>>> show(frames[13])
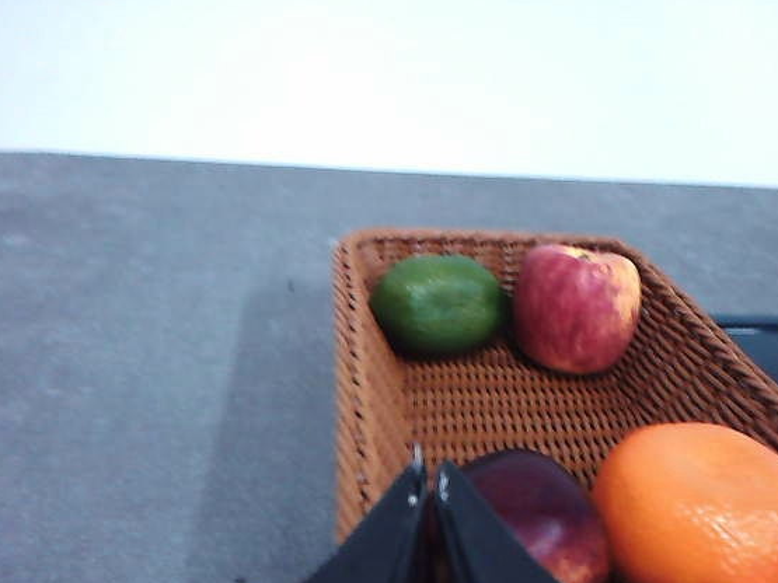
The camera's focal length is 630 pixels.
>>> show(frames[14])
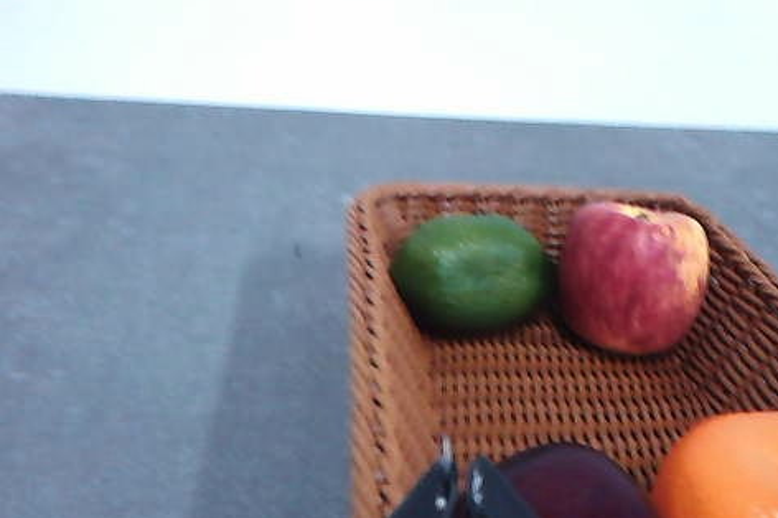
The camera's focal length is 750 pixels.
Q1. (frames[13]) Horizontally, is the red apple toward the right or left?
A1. right

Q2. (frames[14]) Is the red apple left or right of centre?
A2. right

